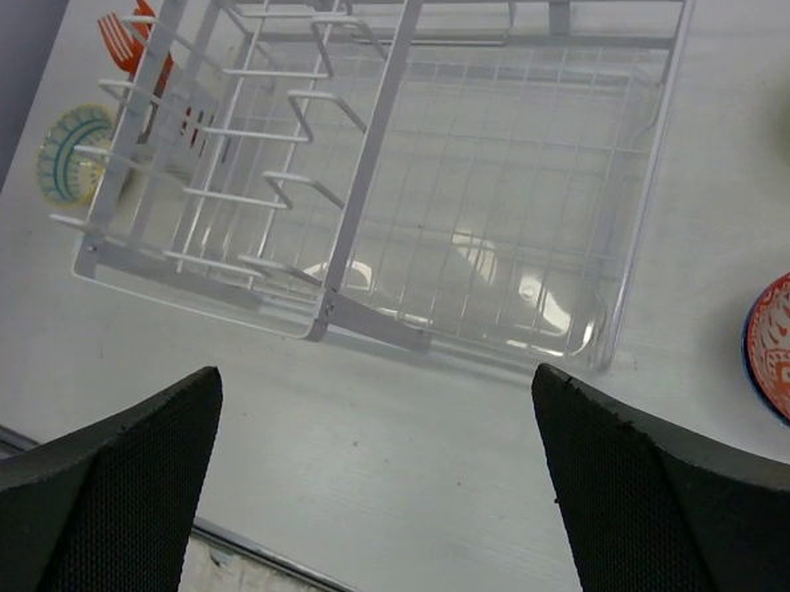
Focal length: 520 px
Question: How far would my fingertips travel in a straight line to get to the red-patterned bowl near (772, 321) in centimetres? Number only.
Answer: 32.4

